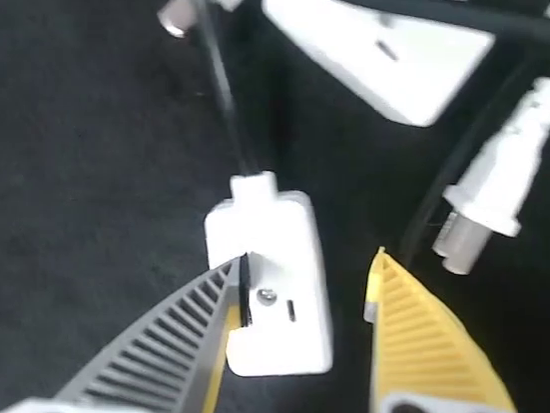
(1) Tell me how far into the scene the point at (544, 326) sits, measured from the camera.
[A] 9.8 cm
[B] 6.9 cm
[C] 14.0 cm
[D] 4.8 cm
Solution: [C] 14.0 cm
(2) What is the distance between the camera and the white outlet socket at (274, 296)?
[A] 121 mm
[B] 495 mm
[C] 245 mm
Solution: [A] 121 mm
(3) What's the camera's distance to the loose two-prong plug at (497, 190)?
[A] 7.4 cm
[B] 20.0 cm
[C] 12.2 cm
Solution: [C] 12.2 cm
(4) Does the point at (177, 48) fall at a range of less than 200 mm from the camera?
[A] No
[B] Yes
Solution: [B] Yes
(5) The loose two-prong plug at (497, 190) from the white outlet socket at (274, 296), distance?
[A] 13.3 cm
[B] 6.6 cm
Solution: [B] 6.6 cm
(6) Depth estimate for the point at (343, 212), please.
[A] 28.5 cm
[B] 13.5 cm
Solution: [B] 13.5 cm
